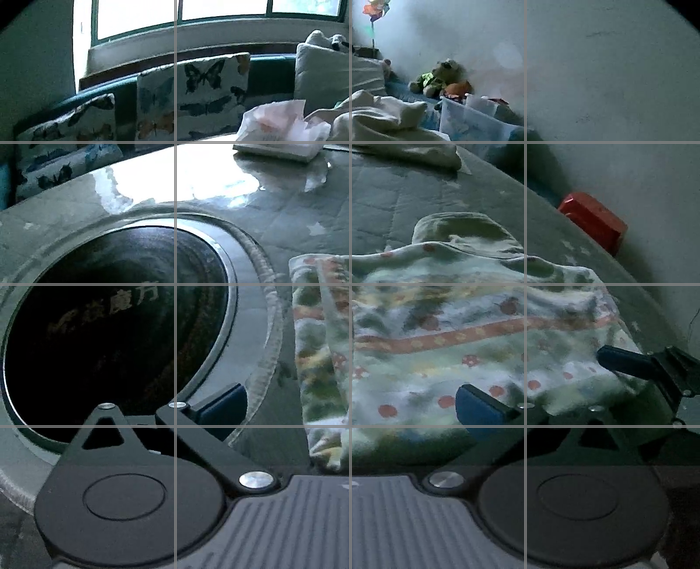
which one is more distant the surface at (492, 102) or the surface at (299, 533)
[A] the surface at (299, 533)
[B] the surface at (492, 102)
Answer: [B] the surface at (492, 102)
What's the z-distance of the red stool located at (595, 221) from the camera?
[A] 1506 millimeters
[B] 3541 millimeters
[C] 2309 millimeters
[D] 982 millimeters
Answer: [D] 982 millimeters
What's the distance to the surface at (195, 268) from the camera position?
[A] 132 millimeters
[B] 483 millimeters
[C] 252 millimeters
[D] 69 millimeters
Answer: [C] 252 millimeters
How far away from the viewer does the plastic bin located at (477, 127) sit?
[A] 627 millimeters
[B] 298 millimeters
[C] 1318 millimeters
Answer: [C] 1318 millimeters
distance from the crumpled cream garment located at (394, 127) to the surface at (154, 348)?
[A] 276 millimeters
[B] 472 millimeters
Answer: [B] 472 millimeters
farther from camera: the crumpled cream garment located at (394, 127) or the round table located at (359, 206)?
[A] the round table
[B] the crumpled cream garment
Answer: [B] the crumpled cream garment
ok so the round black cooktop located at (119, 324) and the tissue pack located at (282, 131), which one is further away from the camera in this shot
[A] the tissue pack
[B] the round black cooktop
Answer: [A] the tissue pack
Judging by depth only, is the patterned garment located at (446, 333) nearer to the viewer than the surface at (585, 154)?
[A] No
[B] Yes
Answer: [B] Yes
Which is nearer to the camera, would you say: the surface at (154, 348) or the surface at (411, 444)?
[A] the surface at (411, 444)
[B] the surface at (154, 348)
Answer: [A] the surface at (411, 444)
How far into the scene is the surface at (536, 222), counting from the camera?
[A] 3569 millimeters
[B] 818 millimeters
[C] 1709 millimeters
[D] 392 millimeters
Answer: [D] 392 millimeters
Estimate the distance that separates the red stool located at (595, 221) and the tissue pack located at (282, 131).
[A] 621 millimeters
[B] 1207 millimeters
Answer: [B] 1207 millimeters
